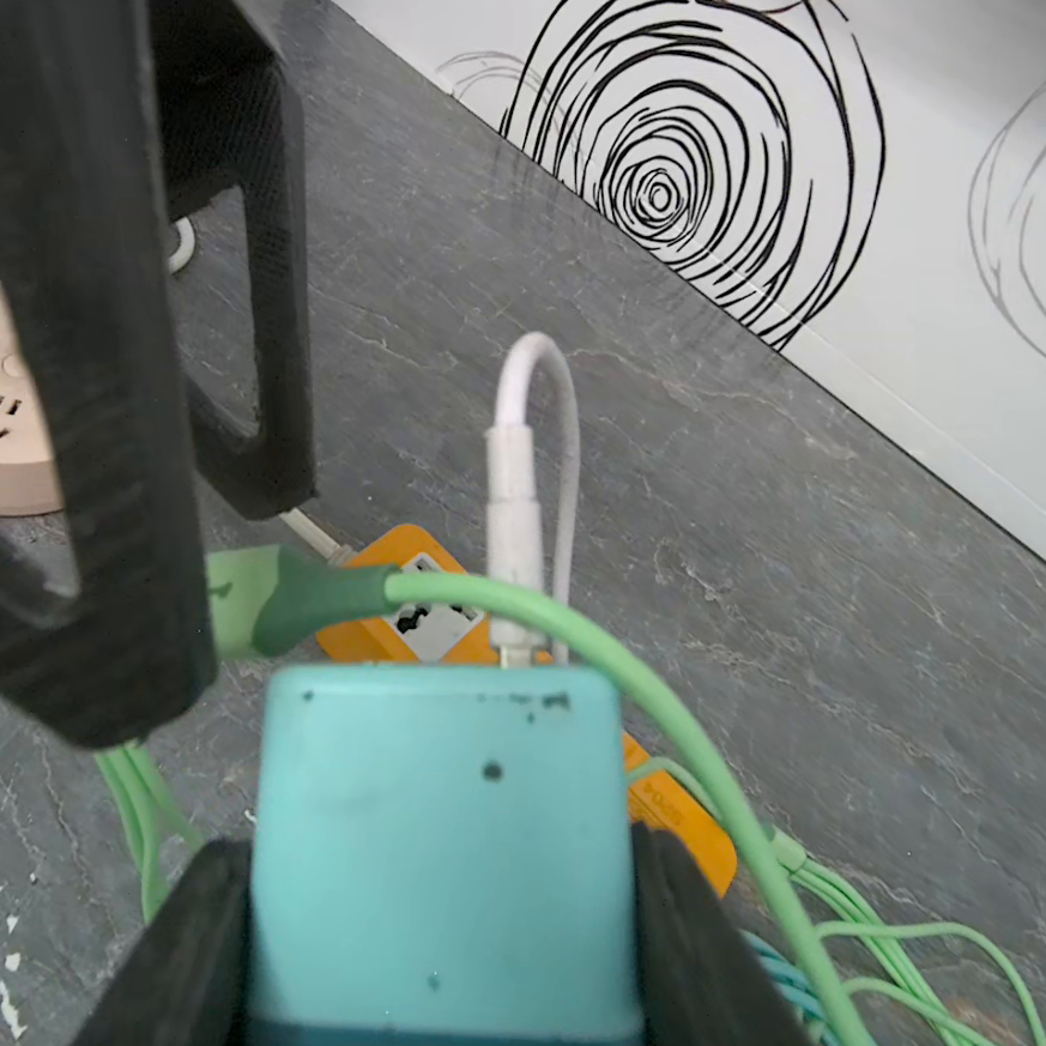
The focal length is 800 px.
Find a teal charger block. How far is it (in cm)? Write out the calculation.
Location: (445, 977)
Edge pixels: (252, 902), (633, 902)
Size in pixels = 633 - 252 = 381 px
True size ≈ 3.9 cm
Distance = focal length · true size / size in pixels = 800 · 3.9 / 381 = 8.2 cm
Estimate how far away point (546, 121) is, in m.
0.699
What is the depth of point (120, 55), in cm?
6.7
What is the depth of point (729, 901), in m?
0.282
